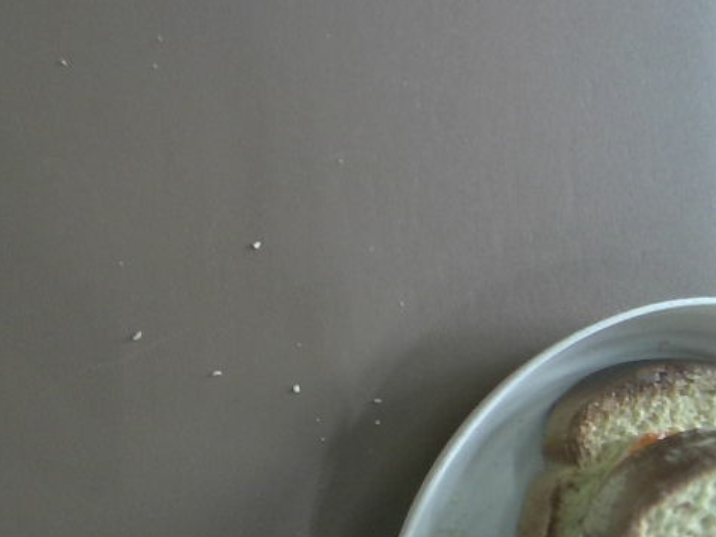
depth of the spot at <193, 379>
=> roughly 7.9 inches
distance from camera to the spot at <340, 128>?
=> roughly 8.2 inches
Where along the depth axis is the spot at <513, 363>, counting from the camera?
=> roughly 8.8 inches
Depth of the spot at <507, 408> from the viewer?
=> roughly 8.1 inches
Range to the spot at <57, 158>?
=> roughly 7.5 inches
I'm wondering how far the spot at <193, 379> is from the spot at <33, 524>.
=> roughly 2.2 inches
